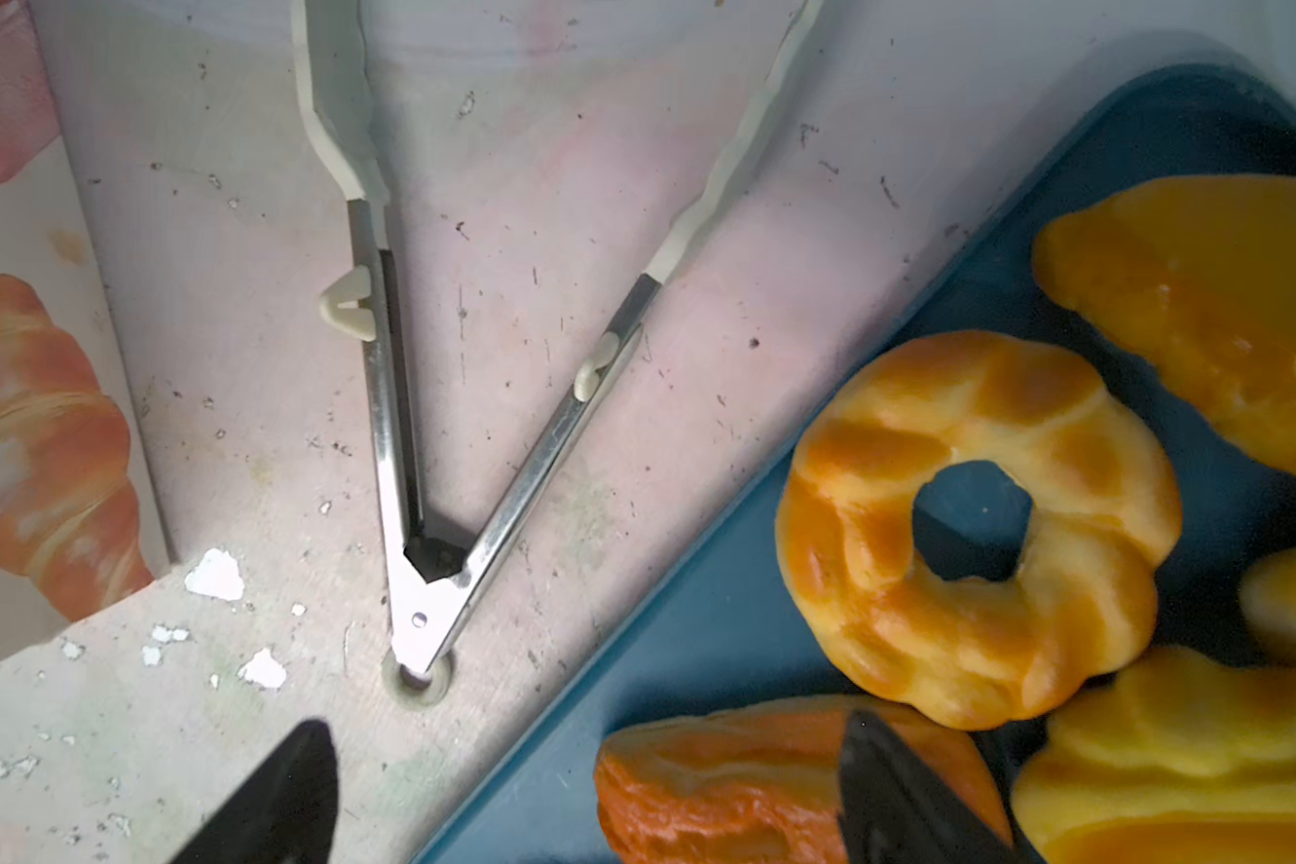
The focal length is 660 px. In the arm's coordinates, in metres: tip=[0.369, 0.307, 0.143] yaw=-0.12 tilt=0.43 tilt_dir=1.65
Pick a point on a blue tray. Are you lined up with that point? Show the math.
Blue tray: pixel (713, 645)
Going straight down, the gripper lands at: (604, 521)
Gap right in the picture: about 0.035 m
Gap up in the picture: about -0.037 m
Picture right, in the arm's axes = (cos(yaw), sin(yaw)) = (cos(-0.12), sin(-0.12)) = (0.993, -0.120)
Picture up, in the arm's axes = (-sin(yaw), cos(yaw)) = (0.120, 0.993)
Move = gap right * picture right + gap up * picture up = 0.035 * (0.993, -0.120) + (-0.037) * (0.120, 0.993) = (0.030, -0.041) m
Goal = tip + move = (0.369, 0.307) + (0.030, -0.041) = (0.399, 0.266) m
Distance to move = sqrt(0.030^2 + (-0.041)^2) = 0.051 m
Lined up (within 0.02 m)? 0.051 >= 0.02, so no
